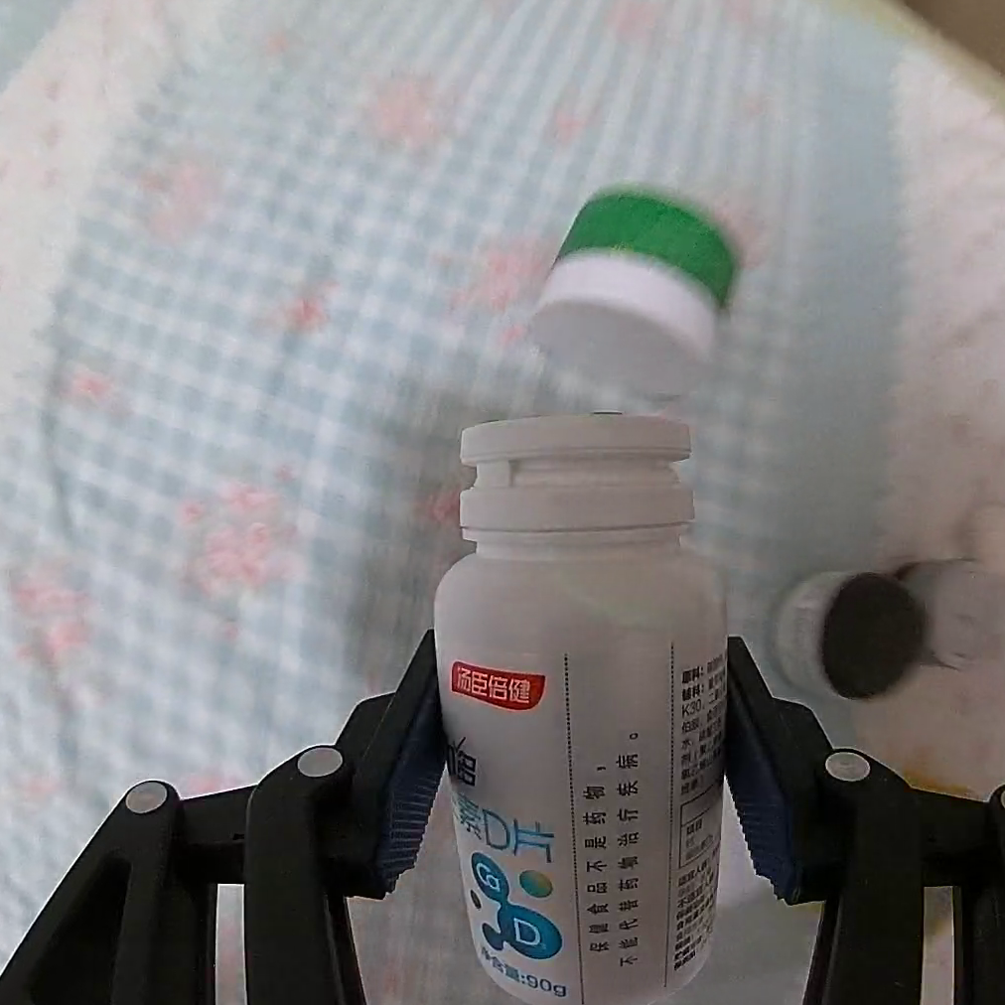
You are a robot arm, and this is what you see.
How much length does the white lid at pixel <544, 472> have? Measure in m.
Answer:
approx. 0.031 meters
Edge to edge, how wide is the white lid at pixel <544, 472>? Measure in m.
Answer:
approx. 0.017 meters
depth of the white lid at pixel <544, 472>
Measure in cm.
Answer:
approx. 9.1 centimeters
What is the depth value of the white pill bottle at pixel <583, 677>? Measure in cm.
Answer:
approx. 8.2 centimeters
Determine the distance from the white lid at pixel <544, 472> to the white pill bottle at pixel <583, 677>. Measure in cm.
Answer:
approx. 3.1 centimeters
